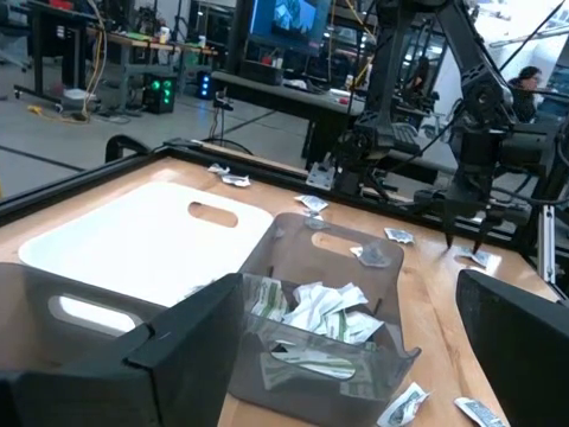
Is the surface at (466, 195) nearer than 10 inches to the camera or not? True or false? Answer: false
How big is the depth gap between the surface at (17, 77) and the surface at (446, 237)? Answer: about 157.3 inches
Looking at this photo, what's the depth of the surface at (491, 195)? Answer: about 23.2 inches
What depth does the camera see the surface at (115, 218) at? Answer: about 14.8 inches
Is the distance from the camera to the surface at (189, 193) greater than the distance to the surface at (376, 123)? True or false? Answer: false
